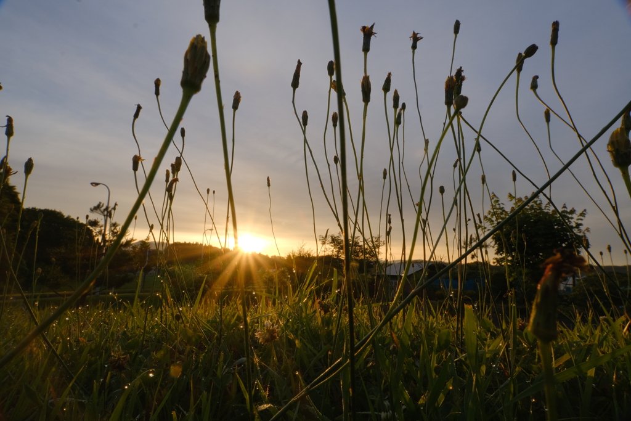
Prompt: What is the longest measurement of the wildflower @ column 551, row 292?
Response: approx. 0.024 meters

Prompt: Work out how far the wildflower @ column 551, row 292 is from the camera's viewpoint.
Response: approx. 0.106 meters

